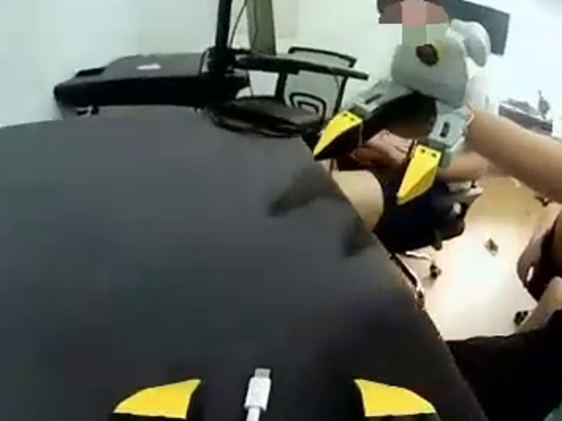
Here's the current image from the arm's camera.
Could you estimate how far pixel (173, 29) is from the camera?
186.8 cm
Could you estimate how far pixel (190, 184) is from the camera?
33.3 cm
Could you estimate how far pixel (496, 307) is from the camera?
133.2 cm
Could you estimate how far pixel (382, 200) is from the camera?
99.8 cm
Could you estimate how far pixel (510, 67) is from the camera?
239.3 cm
Could you estimate how far the black table at pixel (73, 250) is from the camera?
22.1 cm
